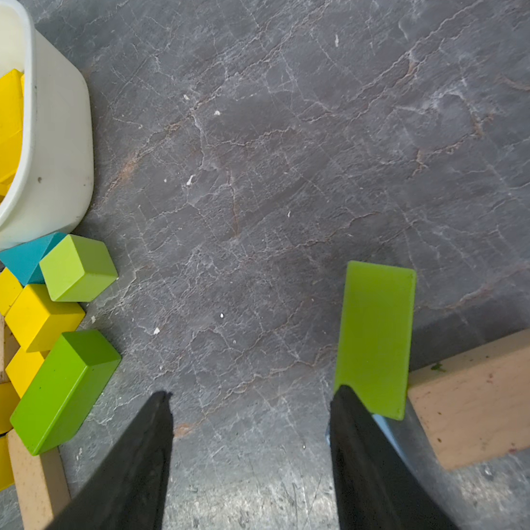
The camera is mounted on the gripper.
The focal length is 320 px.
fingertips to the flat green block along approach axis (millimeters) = 44
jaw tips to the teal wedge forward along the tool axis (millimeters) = 126
